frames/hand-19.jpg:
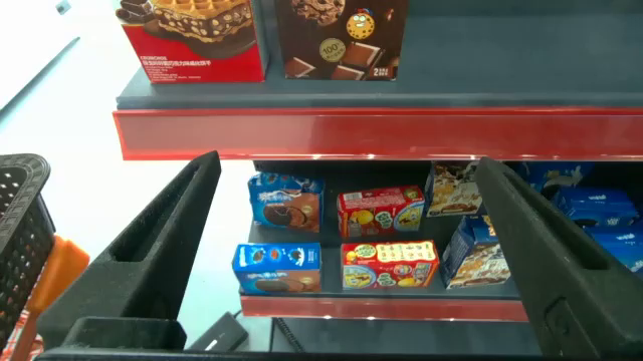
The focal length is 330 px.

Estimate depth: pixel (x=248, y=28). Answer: 22.9 centimeters
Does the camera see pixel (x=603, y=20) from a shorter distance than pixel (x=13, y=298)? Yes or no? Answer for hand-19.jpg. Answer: no
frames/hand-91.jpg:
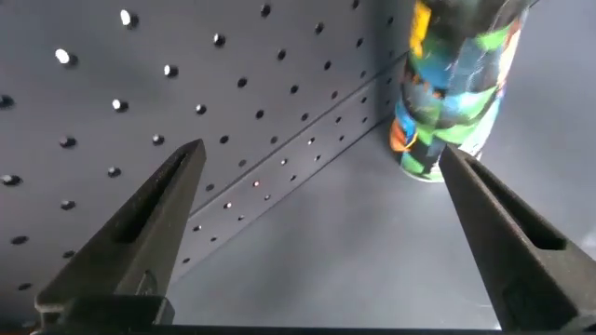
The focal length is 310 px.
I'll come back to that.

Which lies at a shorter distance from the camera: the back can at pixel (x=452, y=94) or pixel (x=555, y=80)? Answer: the back can at pixel (x=452, y=94)
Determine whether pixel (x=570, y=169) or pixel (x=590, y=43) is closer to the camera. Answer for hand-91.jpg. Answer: pixel (x=570, y=169)
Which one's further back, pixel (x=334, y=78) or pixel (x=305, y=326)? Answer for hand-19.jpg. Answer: pixel (x=305, y=326)
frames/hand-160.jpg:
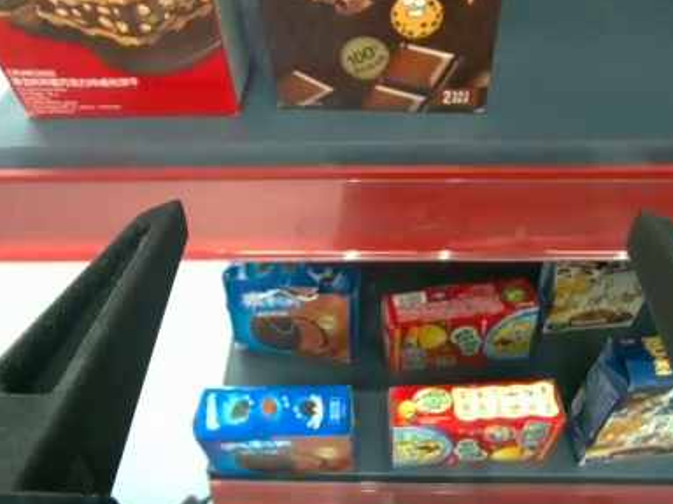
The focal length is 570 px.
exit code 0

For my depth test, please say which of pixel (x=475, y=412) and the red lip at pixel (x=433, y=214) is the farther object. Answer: pixel (x=475, y=412)
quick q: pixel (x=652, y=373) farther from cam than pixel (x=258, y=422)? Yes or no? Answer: no
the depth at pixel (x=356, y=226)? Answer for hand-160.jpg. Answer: 23.8 centimeters
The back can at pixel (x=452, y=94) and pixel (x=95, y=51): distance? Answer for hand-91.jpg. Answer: 16.8 centimeters
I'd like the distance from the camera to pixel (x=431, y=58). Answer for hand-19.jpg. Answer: 27.8 centimeters
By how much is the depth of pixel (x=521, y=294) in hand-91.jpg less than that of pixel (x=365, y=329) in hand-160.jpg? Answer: 56.6 centimeters
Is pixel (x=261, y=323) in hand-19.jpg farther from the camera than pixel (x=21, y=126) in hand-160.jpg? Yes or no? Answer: yes
